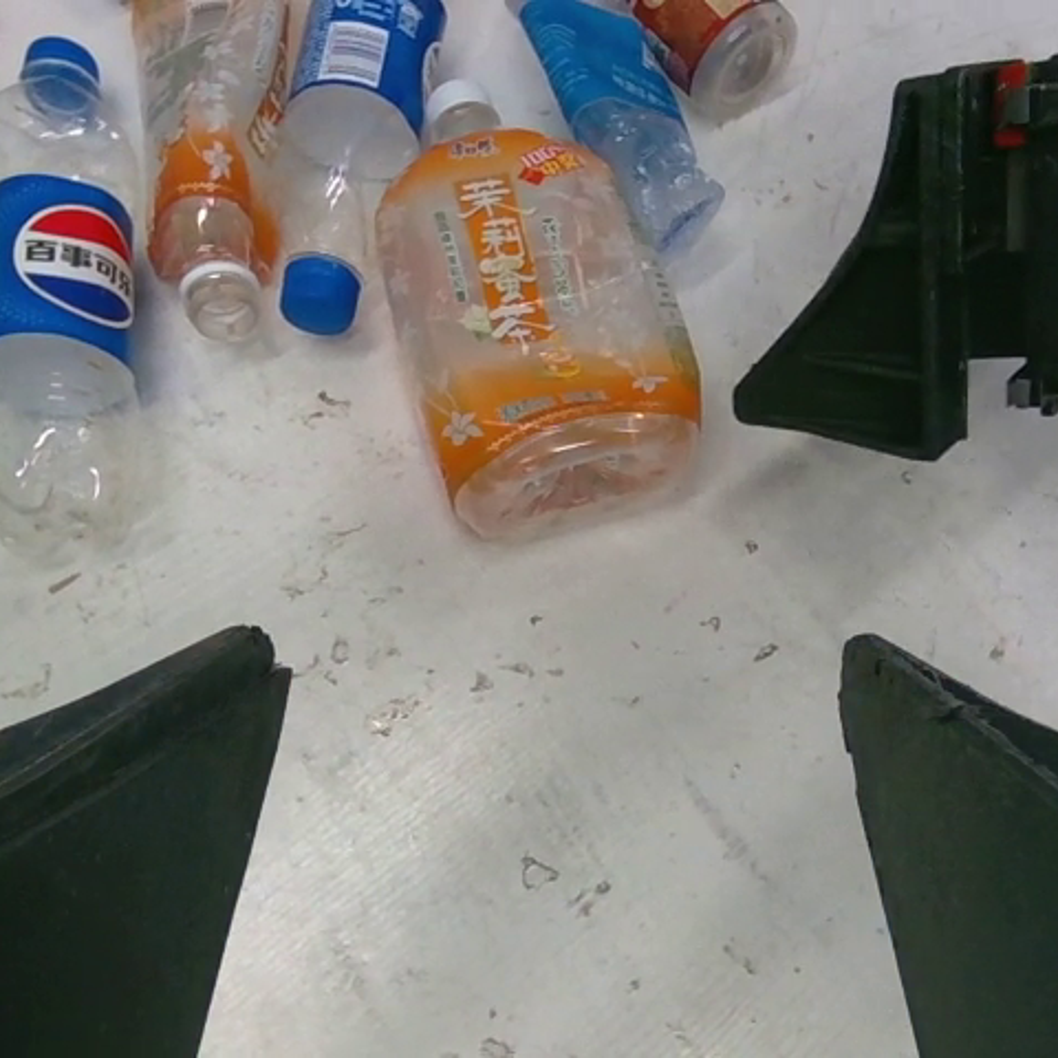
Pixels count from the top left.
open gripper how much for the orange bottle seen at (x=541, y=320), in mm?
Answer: 103 millimeters
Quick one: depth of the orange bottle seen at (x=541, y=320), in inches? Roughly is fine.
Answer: 14 inches
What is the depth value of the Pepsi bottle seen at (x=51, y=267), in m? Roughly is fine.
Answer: 0.35 meters
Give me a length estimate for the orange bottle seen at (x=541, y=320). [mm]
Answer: 161 millimeters
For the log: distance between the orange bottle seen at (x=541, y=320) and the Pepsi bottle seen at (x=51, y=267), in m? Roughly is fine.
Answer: 0.19 meters
